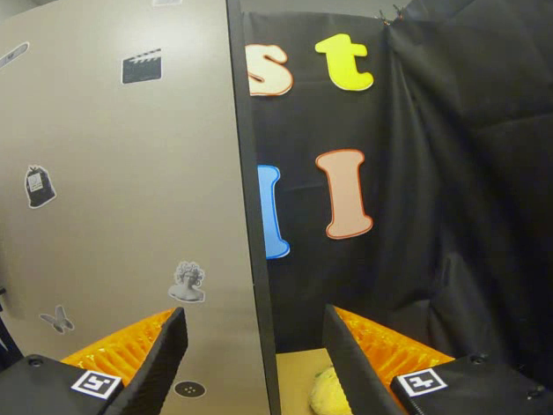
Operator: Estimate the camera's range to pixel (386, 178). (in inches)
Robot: 34.9 in
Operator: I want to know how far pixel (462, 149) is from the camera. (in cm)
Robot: 65.3 cm
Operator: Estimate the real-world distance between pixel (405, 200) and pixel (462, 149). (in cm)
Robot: 27.9 cm
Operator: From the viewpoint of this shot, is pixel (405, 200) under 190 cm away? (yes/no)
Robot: yes
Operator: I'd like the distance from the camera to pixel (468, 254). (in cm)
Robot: 71.6 cm
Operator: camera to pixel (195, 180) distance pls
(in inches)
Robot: 9.9 in
